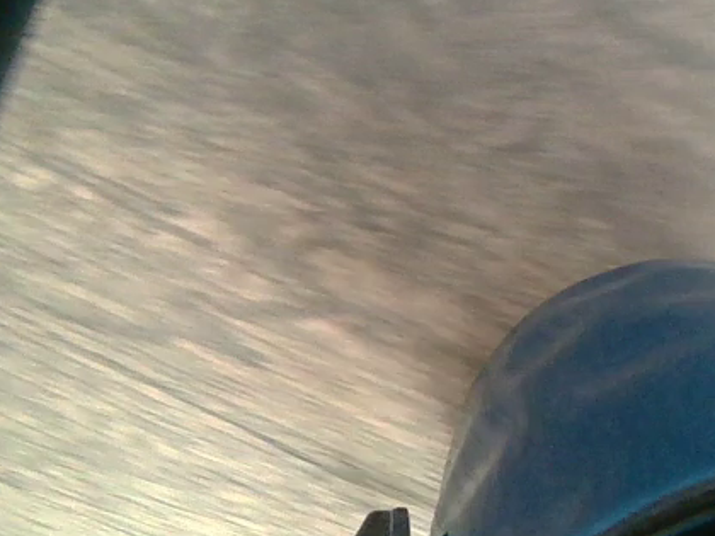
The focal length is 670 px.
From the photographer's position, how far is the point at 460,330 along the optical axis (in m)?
0.15

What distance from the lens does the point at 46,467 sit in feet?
0.49

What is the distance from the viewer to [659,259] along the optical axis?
0.15 metres

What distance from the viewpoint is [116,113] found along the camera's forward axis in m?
0.14

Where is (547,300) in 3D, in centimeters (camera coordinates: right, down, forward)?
(4.3, 0.7, 14.9)

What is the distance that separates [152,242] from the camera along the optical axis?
0.14 meters

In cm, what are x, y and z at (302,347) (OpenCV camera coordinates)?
(-1.2, 1.8, 14.8)

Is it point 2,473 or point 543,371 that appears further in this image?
point 2,473

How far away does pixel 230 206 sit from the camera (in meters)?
0.14

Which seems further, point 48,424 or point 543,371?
point 48,424

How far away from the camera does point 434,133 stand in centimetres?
14.4

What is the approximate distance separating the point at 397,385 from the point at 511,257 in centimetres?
3.9

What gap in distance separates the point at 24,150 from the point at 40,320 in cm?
3.4

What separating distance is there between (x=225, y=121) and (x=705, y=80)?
0.11 m

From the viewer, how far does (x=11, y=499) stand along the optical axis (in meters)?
0.15

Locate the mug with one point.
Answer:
(686, 419)

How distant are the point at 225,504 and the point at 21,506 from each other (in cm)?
4.3

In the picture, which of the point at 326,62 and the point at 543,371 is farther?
the point at 326,62
